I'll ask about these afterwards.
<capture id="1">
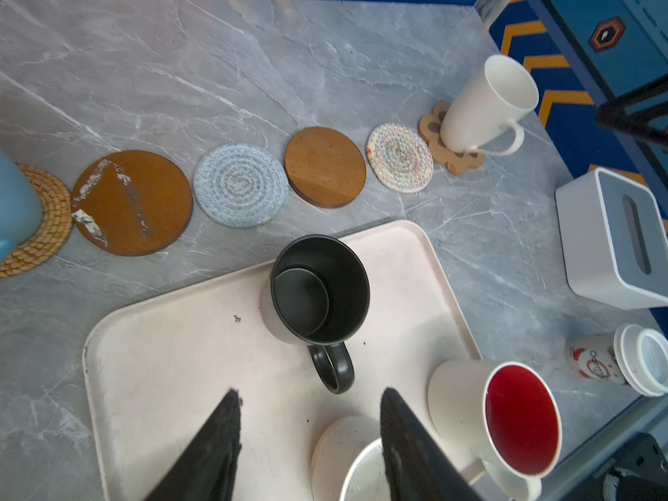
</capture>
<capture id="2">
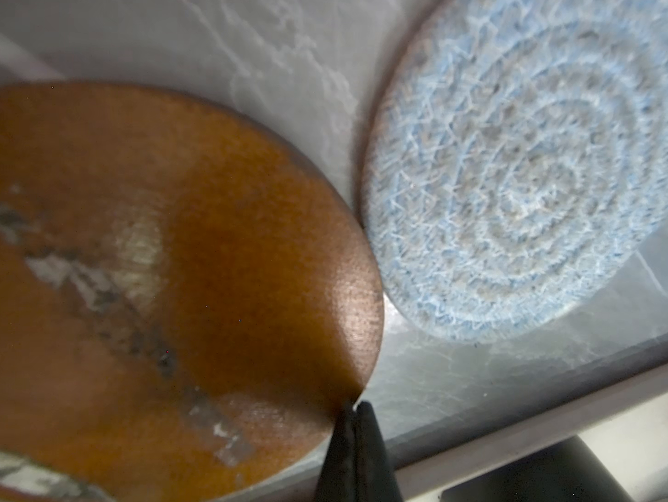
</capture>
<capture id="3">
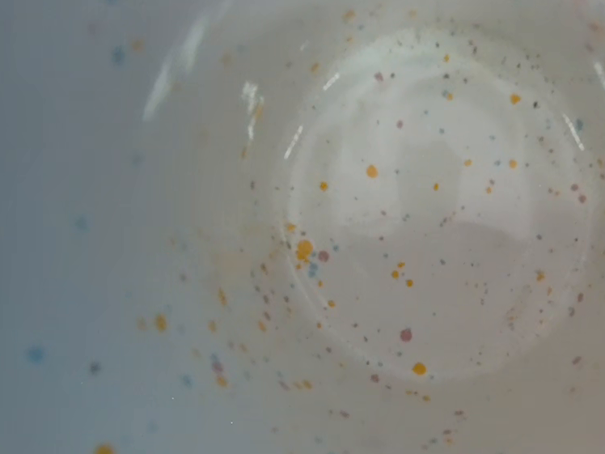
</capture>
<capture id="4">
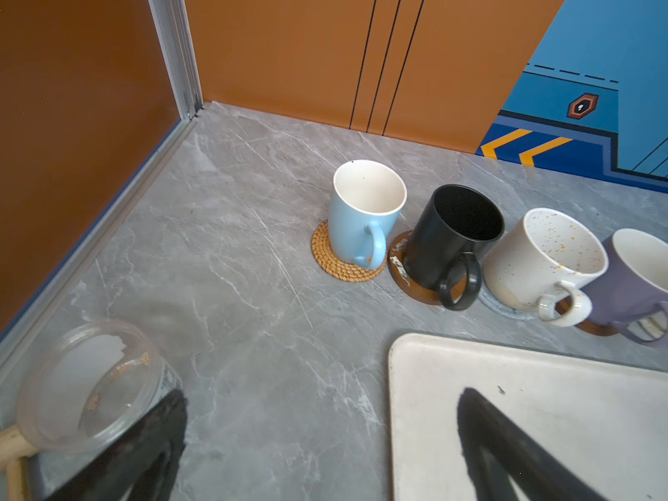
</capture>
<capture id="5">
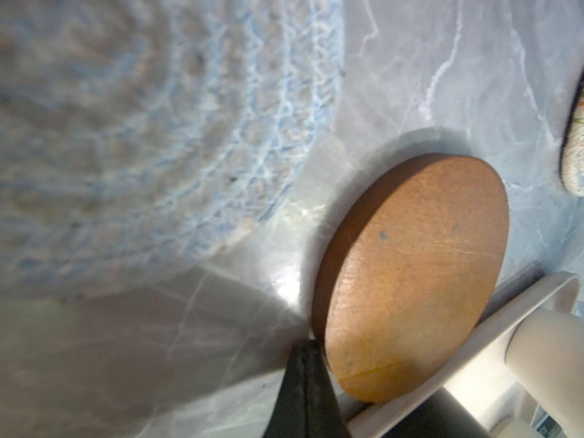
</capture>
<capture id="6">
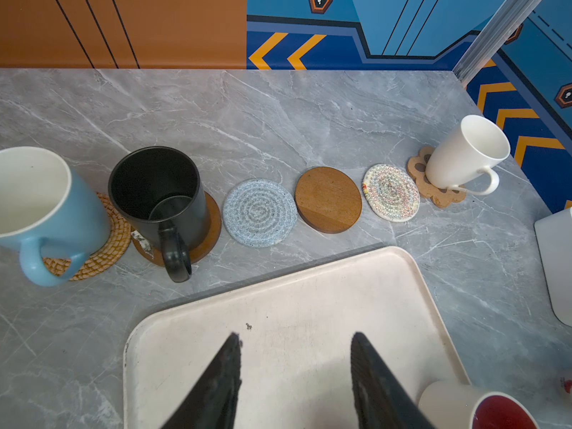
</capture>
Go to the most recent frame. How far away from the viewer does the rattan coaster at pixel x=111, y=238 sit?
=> about 31.2 cm
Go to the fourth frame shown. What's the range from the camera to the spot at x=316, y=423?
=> about 26.9 cm
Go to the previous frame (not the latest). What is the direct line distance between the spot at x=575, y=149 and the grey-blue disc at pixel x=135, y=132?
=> about 21.4 cm
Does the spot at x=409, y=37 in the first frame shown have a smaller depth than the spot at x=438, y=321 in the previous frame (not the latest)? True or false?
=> false
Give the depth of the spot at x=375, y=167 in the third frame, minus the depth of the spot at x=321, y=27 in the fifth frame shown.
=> 6.3 cm
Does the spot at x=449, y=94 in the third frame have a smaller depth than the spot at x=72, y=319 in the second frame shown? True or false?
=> false
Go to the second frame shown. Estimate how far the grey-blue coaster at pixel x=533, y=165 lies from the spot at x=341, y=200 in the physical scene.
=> about 5.3 cm
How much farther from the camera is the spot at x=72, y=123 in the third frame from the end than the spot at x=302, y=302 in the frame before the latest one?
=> 24.6 cm
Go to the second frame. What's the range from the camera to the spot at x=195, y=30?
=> about 6.0 cm
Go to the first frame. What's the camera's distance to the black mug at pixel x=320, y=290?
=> about 31.2 cm
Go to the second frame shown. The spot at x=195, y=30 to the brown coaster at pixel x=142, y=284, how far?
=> about 4.8 cm
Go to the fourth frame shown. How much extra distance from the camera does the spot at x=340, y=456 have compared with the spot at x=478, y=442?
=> about 17.3 cm
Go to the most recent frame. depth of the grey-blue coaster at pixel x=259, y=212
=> about 35.5 cm
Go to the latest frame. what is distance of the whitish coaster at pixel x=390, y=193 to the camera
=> about 40.5 cm
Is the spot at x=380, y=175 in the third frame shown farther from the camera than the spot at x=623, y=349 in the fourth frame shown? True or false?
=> false
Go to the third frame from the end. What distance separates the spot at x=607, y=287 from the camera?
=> about 33.6 cm
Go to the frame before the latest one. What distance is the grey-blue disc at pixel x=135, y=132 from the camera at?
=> about 5.2 cm
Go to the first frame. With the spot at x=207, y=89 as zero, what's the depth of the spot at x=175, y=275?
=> about -7.3 cm
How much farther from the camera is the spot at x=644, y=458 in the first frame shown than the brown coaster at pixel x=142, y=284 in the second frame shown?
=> 32.3 cm
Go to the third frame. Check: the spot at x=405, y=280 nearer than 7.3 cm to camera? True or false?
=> false
